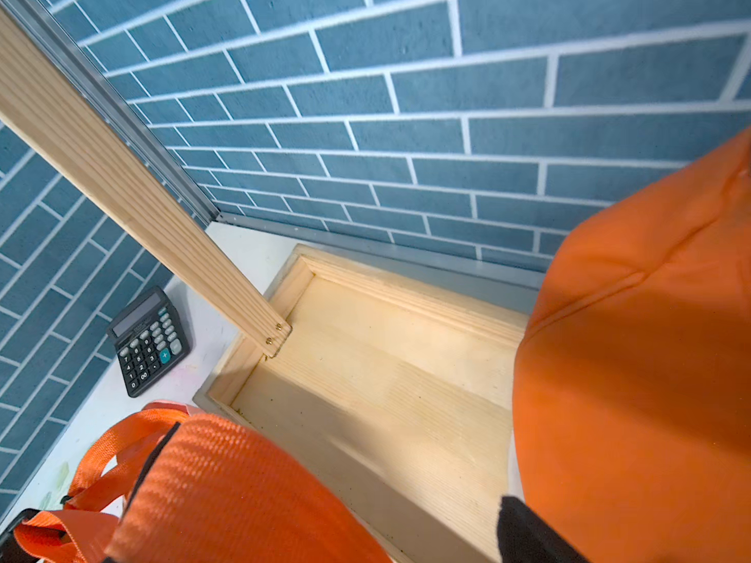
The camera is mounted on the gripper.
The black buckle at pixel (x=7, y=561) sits 353 mm from the gripper's fingertips.
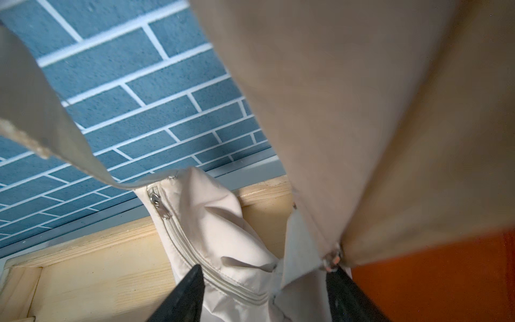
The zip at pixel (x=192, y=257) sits 172 mm from the gripper's fingertips.
